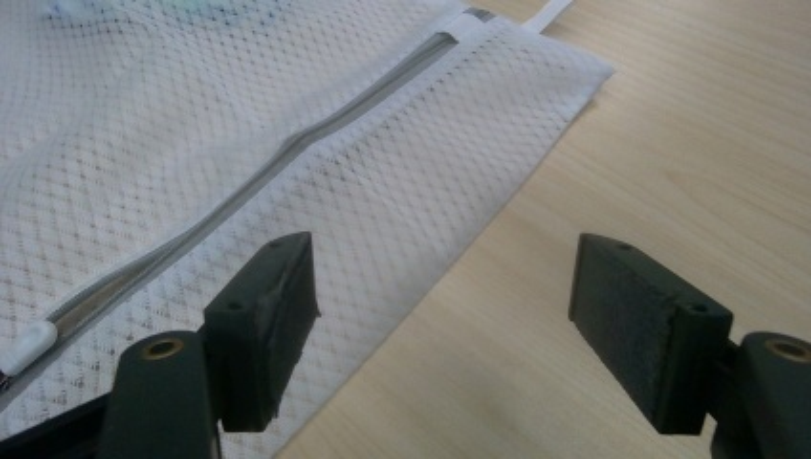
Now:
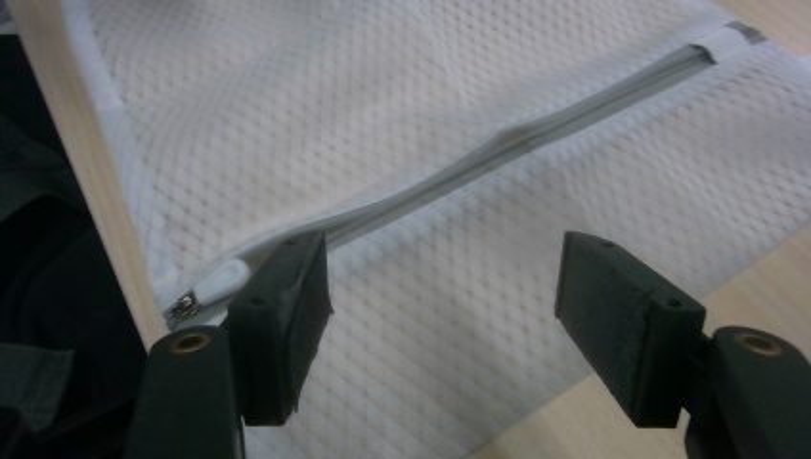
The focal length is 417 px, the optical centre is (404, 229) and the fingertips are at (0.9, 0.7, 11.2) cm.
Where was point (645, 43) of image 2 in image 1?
[404, 40]
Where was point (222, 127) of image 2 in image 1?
[14, 206]
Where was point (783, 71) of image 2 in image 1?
[509, 37]
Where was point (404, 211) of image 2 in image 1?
[207, 231]
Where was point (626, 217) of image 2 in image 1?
[406, 181]
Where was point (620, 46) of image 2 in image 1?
[386, 47]
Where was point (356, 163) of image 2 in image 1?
[163, 205]
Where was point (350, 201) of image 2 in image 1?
[162, 239]
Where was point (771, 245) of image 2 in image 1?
[531, 170]
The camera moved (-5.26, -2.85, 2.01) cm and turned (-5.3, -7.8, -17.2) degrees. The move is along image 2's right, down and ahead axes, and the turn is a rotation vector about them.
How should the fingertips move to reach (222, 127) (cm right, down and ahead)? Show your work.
In image 1: (14, 206)
Lens distortion: small
Without the rotation = (14, 206) rotated by (5.3, 7.8, 17.2) degrees = (128, 75)
Shift in x = 128 - 222 = -94 px
Pixels from centre = 128 - 404 = -276 px
Depth = (focal length · move right - pixels from centre · move ahead) / shift = (417 · (-5.26) - (-276) · 2.01) / (-94) = (-2193.42 - (-554.76)) / (-94) = -1638.66 / (-94) = 17.4 cm
Right of the camera = (x - centre x) · depth / focal length = (222 - 404) · 17.4 / 417 = -7.6 cm
Down from the camera = (y - centre y) · depth / focal length = (127 - 229) · 17.4 / 417 = -4.3 cm
From the fingertips = (right, down, depth) - fingertips = (-7.6, -4.3, 17.4) - (0.9, 0.7, 11.2) = (-8.5, -5.0, 6.2) cm
Between the fingers? no
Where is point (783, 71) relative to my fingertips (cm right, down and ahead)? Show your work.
In image 1: (509, 37)
Lens distortion: small
Without the rotation = (509, 37) rotated by (5.3, 7.8, 17.2) degrees = (643, 30)
Shift in x = 643 - 783 = -140 px
Pixels from centre = 643 - 404 = 239 px
Depth = (focal length · move right - pixels from centre · move ahead) / shift = (417 · (-5.26) - 239 · 2.01) / (-140) = (-2193.42 - 480.39) / (-140) = -2673.81 / (-140) = 19.1 cm
Right of the camera ≈ 17.5 cm
Down from the camera ≈ -7.3 cm
From the fingertips = (right, down, depth) - fingertips = (17.5, -7.3, 19.1) - (0.9, 0.7, 11.2) = (16.6, -8.0, 7.9) cm
Between the fingers? no
